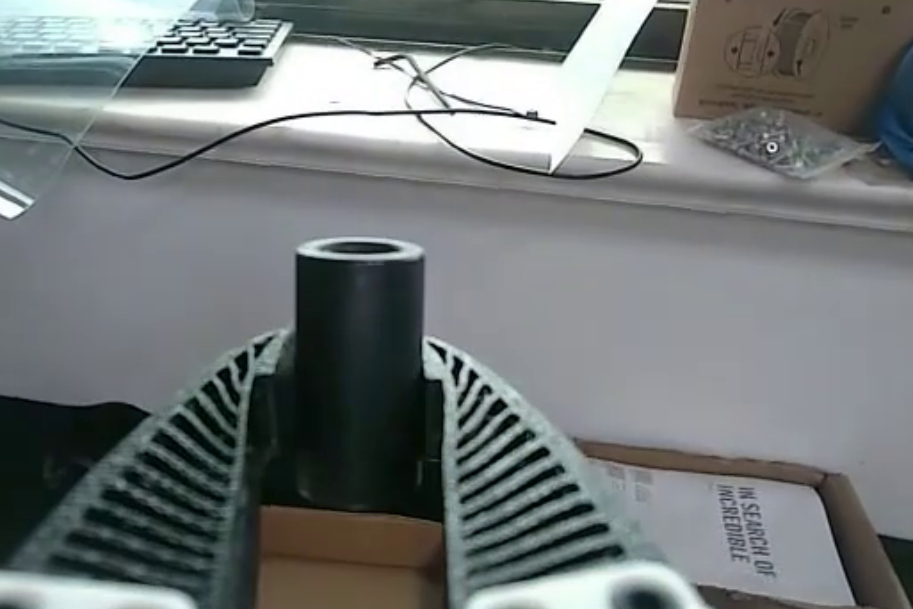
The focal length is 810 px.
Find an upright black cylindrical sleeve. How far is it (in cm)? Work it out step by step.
Location: (362, 314)
Endpoints: (297, 373), (423, 375)
Span in the image = sqrt((423 - 297)**2 + (375 - 373)**2) = 126 px
Actual span ~ 2.0 cm
Depth = focal length * actual span / span in the image = 810 * 2.0 / 126 = 12.9 cm
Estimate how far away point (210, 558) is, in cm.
8.7
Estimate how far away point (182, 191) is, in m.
0.54
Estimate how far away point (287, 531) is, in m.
0.51
